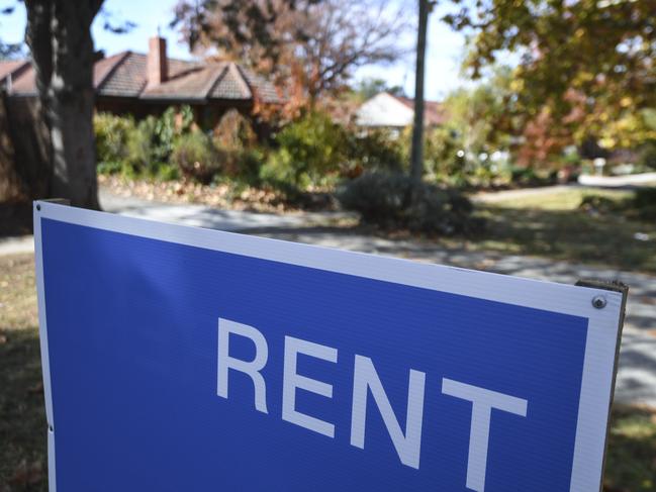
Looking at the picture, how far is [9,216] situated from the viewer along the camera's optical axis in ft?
32.5

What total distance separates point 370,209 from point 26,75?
32.6 m

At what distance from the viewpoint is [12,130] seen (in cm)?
1050

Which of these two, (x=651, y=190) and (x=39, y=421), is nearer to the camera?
(x=39, y=421)

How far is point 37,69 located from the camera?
8.17m

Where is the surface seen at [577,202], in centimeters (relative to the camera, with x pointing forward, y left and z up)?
(2052, -875, 152)

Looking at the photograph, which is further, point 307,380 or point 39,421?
point 39,421

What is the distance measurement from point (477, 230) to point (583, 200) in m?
8.57

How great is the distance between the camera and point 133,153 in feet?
61.8

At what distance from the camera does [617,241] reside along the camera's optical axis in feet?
38.4

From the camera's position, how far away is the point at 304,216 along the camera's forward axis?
523 inches

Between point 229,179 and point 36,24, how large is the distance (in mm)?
8625

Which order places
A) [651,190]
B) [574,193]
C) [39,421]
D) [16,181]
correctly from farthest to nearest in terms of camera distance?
[574,193] → [651,190] → [16,181] → [39,421]

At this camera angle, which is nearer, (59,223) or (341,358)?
(341,358)

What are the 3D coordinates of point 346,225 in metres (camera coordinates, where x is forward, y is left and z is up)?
(11.97, -0.37, 0.41)

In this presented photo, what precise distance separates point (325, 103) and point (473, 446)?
86.7 ft

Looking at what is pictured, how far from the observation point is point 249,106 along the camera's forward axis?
81.9 ft

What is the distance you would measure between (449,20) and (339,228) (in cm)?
425

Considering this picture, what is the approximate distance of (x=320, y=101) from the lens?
26.5 m

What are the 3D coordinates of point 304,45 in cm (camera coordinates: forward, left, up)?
(2894, 115, 990)

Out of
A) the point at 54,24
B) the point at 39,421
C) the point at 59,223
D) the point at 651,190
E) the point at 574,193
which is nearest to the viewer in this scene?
the point at 59,223

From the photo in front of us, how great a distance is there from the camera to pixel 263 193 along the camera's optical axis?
1541 cm

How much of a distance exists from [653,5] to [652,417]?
810cm
